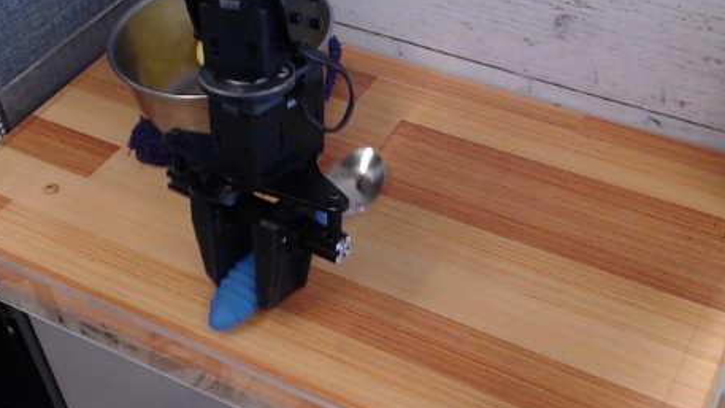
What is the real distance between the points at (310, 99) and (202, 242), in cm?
8.6
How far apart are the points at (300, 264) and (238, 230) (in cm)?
3.4
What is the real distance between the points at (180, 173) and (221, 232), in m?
0.035
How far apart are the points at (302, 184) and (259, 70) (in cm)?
5.3
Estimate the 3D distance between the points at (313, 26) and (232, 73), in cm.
4.2
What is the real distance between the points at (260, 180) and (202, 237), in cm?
5.4
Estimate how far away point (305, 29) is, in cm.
39.5
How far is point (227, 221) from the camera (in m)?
0.443
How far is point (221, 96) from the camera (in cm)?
38.4
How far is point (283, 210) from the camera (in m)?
0.414
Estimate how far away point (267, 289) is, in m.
0.433
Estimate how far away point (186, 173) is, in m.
0.451
